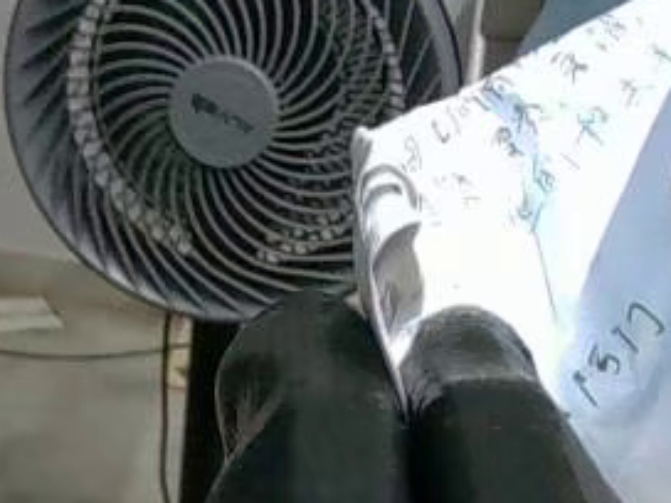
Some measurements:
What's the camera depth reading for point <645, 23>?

4.8 in

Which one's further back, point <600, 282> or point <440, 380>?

Point <600, 282>

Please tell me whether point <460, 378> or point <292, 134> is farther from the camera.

Point <292, 134>

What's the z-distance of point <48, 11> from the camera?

21.7 in

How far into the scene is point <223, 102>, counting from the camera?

21.5 in

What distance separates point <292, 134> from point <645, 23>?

17.1 in

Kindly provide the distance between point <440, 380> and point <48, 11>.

20.3 in

